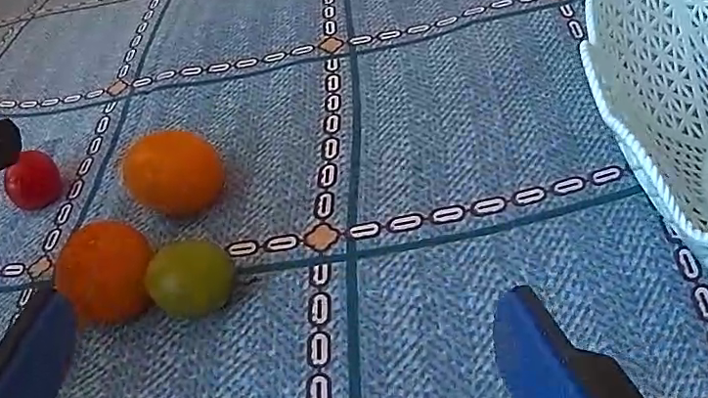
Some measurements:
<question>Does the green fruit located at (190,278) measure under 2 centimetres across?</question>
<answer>no</answer>
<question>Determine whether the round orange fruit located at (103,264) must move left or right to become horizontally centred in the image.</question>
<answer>right</answer>
